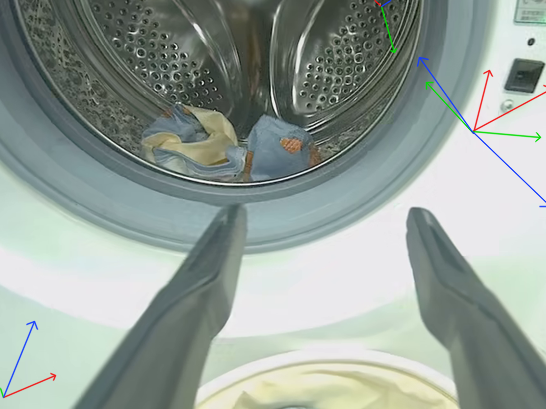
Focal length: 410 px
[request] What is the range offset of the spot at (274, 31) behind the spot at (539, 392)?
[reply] Roughly 51 cm
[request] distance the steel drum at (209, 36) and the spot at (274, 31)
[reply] Roughly 10 cm
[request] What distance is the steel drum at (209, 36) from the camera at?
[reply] Roughly 59 cm
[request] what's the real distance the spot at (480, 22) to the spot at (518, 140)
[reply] Roughly 10 cm
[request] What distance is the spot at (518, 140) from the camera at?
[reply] Roughly 27 cm
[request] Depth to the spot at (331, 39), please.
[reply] Roughly 57 cm
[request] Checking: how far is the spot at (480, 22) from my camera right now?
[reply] Roughly 22 cm
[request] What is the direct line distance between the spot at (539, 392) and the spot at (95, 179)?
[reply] Roughly 32 cm
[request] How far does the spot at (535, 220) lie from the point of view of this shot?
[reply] Roughly 30 cm
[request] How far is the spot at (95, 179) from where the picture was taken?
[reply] Roughly 33 cm
